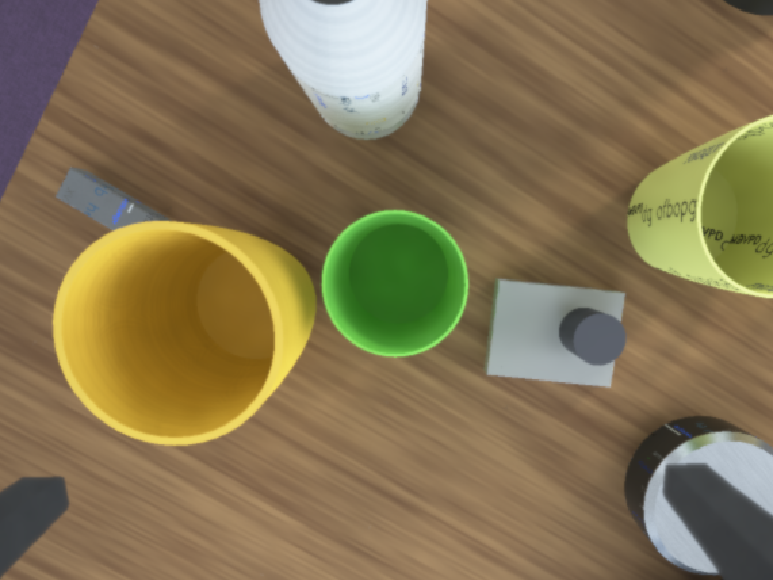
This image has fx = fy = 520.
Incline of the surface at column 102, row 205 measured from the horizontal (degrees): 0
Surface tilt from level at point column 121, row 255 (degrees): 89
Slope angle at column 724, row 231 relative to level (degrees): 1
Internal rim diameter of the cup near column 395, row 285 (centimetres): 6
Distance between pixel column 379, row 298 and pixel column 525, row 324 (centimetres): 8
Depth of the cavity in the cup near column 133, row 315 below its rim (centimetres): 11
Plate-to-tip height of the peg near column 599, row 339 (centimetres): 3
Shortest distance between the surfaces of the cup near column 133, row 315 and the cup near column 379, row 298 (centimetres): 1
